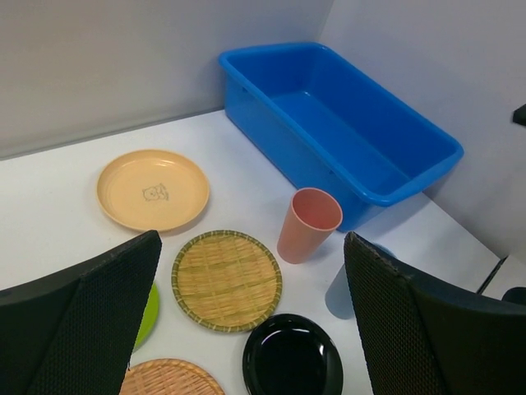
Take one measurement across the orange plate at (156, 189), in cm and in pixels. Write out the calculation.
Real size ≈ 19.7 cm
Opposite edges: (97, 190), (209, 190)
Size in the image = 209 - 97 = 112 px
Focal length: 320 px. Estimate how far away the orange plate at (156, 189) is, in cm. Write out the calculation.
Depth = focal length * real size / size in the image = 320 * 19.7 / 112 = 56.3 cm
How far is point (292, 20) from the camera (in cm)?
81.7
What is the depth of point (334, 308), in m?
0.532
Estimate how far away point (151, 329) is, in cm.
45.4
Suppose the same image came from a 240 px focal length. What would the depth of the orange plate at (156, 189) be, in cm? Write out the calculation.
Depth = focal length * real size / size in the image = 240 * 19.7 / 112 = 42.2 cm
